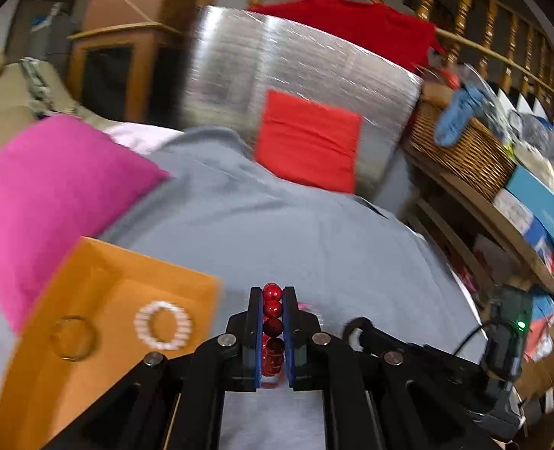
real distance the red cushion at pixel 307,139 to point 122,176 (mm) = 674
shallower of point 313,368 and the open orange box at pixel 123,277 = point 313,368
